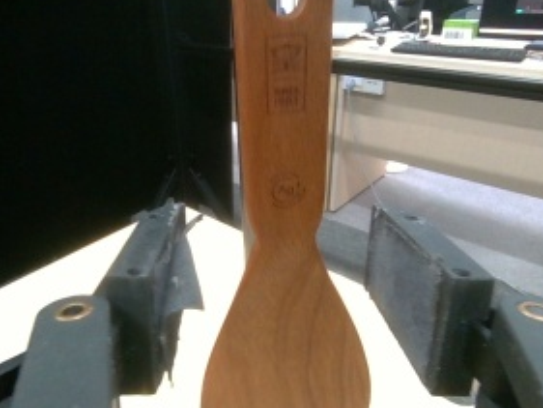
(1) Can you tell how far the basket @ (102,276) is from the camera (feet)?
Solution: I can't find the basket in this picture.
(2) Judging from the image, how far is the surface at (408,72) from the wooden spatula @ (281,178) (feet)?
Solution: Approx. 3.9 ft
